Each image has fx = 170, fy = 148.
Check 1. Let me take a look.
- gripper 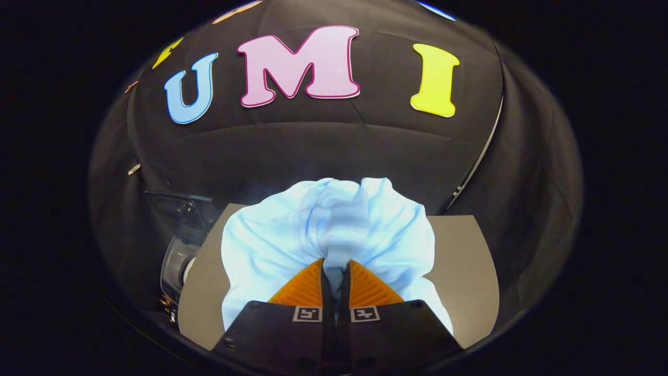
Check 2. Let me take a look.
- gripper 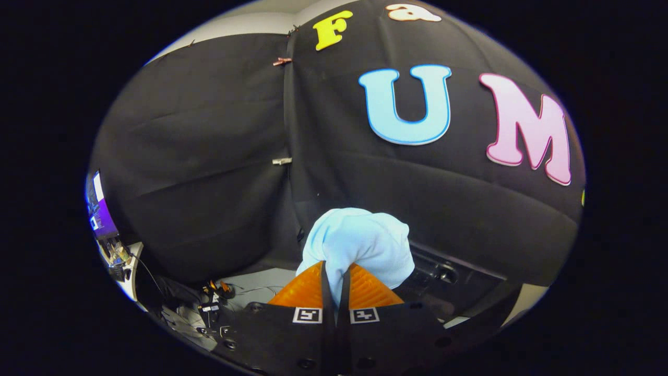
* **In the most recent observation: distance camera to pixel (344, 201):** 77.9 centimeters
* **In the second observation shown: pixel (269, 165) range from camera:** 83.0 centimeters
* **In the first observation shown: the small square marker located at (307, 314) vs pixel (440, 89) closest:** the small square marker located at (307, 314)
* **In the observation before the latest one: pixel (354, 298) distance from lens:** 8.3 centimeters
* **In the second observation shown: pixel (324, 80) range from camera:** 58.7 centimeters
